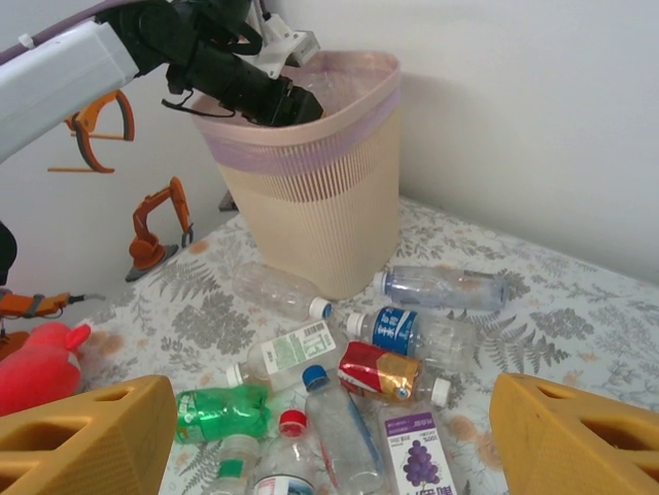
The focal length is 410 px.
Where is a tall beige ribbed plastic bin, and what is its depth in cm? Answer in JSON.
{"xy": [314, 186], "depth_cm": 49.1}
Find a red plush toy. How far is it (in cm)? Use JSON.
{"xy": [39, 375], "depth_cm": 51.4}
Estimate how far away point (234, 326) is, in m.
0.636
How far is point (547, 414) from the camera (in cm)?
7.1
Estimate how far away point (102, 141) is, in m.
0.698
